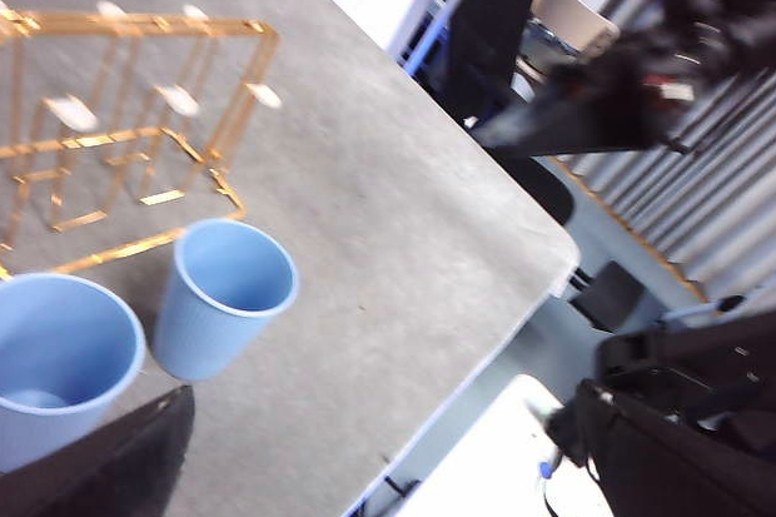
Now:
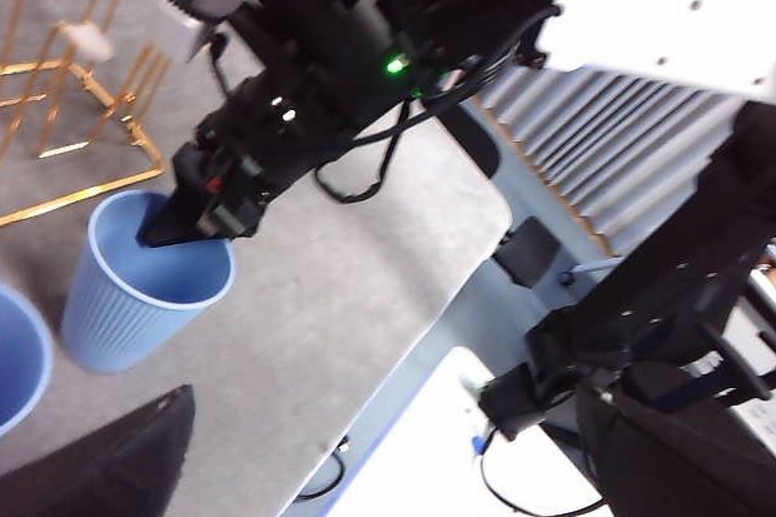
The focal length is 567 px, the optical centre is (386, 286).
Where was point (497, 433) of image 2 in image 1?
[564, 458]
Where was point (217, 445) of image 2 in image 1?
[286, 449]
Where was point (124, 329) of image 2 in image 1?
[205, 335]
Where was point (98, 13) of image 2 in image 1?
[188, 87]
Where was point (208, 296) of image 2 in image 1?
[273, 305]
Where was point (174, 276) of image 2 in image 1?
[245, 288]
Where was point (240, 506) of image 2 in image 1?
[307, 506]
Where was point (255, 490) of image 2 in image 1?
[321, 492]
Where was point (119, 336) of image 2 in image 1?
[201, 342]
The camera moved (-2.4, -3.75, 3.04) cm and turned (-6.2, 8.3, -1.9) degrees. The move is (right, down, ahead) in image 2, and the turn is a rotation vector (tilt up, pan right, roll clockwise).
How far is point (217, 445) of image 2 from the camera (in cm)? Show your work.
Match in image 1: (286, 449)
Lens distortion: small
Corrected for the turn = (286, 449) rotated by (6.2, -8.3, 1.9) degrees = (198, 384)
Parallax in y = 384 - 445 = -61 px
Pixels from centre = 384 - 286 = 98 px
Depth = (focal length · move down - pixels from centre · move ahead) / parallax = (567 · (-3.75) - 98 · 3.04) / (-61) = (-2126.25 - 297.92) / (-61) = -2424.17 / (-61) = 39.7 cm
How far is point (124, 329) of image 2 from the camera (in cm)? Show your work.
Match in image 1: (205, 335)
Lens distortion: small
Corrected for the turn = (205, 335) rotated by (6.2, -8.3, 1.9) degrees = (109, 267)
Parallax in y = 267 - 329 = -62 px
Pixels from centre = 267 - 286 = -19 px
Depth = (focal length · move down - pixels from centre · move ahead) / parallax = (567 · (-3.75) - (-19) · 3.04) / (-62) = (-2126.25 - (-57.76)) / (-62) = -2068.49 / (-62) = 33.4 cm
